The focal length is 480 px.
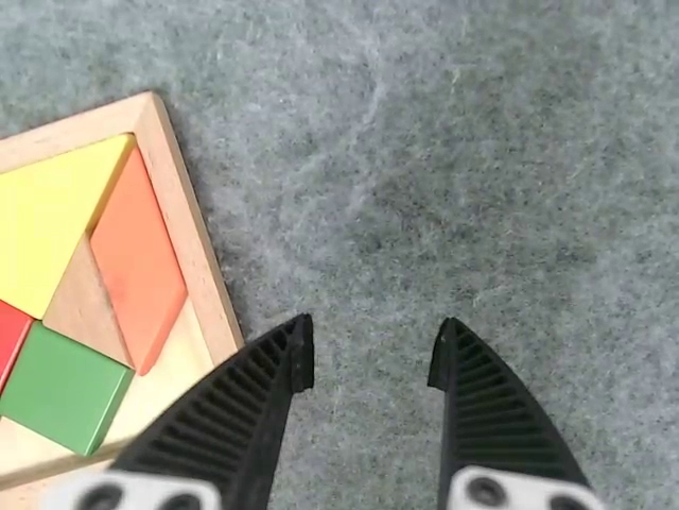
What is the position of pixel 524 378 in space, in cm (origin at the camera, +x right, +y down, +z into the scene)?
(6.8, 4.6, 17.2)

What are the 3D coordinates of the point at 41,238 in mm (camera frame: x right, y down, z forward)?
(-100, -4, 166)

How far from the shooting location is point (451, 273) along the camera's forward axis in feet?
0.56

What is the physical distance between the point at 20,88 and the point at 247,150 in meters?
0.08

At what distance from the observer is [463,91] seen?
16.4cm

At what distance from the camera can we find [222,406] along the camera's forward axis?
0.09 meters

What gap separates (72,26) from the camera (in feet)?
0.55

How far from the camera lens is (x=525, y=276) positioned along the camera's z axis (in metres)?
0.17

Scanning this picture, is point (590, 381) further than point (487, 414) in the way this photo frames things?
Yes

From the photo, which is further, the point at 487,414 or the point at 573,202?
the point at 573,202

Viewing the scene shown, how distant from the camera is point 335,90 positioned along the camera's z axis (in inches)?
6.50

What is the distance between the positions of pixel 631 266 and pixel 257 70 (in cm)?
14.6

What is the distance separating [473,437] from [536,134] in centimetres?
11.3

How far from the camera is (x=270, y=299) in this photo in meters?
0.17

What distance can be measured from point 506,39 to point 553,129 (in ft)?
0.11

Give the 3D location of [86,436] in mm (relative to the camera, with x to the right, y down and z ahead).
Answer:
(-89, 67, 174)

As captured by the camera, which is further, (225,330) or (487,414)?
(225,330)

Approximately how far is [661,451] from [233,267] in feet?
0.55

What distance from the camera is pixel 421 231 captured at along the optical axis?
0.17 meters

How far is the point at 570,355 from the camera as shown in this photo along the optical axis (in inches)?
6.72

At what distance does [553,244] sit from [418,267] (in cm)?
4.7
